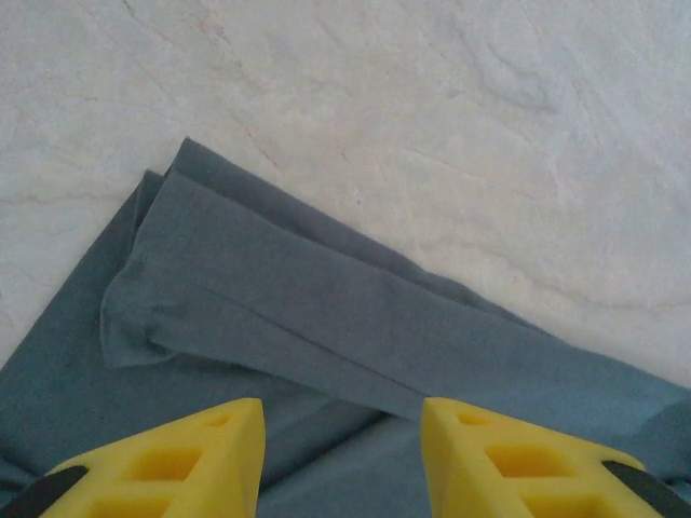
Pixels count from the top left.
So is the cloth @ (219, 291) left of the fingers, or right of them? left
How far ahead, along the approach direction, is the cloth from the gripper fingers? 10.1 cm
